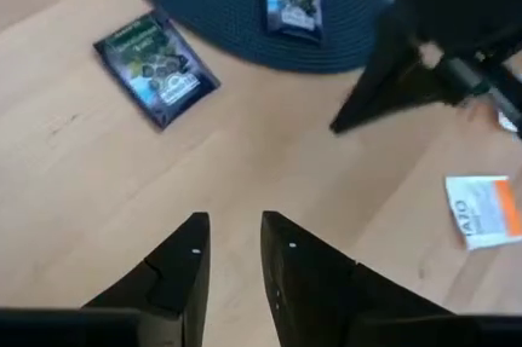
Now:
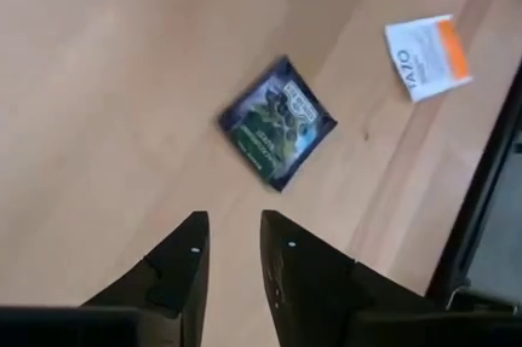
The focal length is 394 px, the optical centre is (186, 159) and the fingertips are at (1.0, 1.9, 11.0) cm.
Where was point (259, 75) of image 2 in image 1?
[322, 211]
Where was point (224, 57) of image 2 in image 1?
[295, 190]
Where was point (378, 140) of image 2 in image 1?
[433, 280]
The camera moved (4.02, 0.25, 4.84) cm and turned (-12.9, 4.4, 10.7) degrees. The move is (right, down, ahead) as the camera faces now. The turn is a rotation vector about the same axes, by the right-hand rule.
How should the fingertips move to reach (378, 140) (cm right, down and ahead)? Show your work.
Same point in image 1: (433, 280)
Lens distortion: small, but the parallax is too slight for a reliable depth
Estimated depth ≈ 30.8 cm
Right of the camera ≈ 15.2 cm
Down from the camera ≈ -1.5 cm
From the fingertips = (right, down, depth) - fingertips = (15.2, -1.5, 30.8) - (1.0, 1.9, 11.0) = (14.2, -3.4, 19.8) cm
Between the fingers? no
